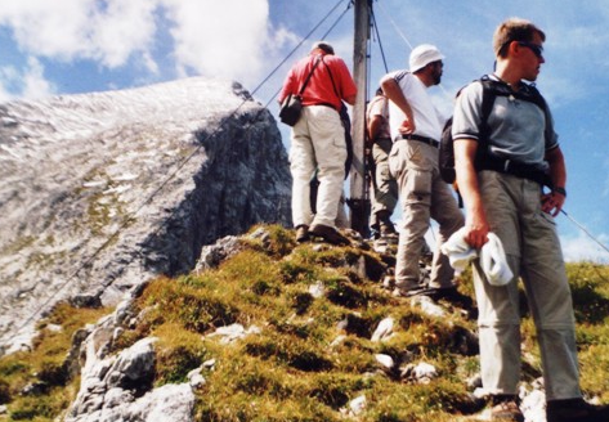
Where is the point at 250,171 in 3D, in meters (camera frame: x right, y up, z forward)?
(-6.12, 4.49, 59.80)

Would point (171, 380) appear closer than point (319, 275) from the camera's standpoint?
Yes

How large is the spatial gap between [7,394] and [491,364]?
11.8 metres

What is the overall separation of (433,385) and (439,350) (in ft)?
3.36

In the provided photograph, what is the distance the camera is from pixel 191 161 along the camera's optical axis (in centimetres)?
5083

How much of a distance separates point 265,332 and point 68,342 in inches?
425

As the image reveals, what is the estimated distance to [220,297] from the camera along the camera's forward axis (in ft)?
27.6

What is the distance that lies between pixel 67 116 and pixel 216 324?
64.7m

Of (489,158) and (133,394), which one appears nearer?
(489,158)

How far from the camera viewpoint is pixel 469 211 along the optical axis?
4877mm

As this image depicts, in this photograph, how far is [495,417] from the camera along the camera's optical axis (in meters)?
4.82

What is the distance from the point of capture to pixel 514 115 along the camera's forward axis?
208 inches

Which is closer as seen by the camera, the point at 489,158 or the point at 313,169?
the point at 489,158

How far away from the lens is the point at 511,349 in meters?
4.84

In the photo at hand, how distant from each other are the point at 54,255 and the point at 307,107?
34639 mm

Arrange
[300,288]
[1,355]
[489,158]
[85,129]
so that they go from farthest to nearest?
[85,129]
[1,355]
[300,288]
[489,158]

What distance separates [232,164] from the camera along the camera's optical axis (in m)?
57.5

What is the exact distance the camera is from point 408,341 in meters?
7.16

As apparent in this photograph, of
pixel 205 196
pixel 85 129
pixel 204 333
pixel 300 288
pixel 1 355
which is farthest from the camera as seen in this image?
pixel 85 129

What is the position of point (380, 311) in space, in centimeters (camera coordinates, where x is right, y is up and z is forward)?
(123, -162, 826)

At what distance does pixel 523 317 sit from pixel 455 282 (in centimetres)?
122

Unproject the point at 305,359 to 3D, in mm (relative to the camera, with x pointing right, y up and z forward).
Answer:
(24, -2016, 7007)

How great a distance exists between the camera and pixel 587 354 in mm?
6510
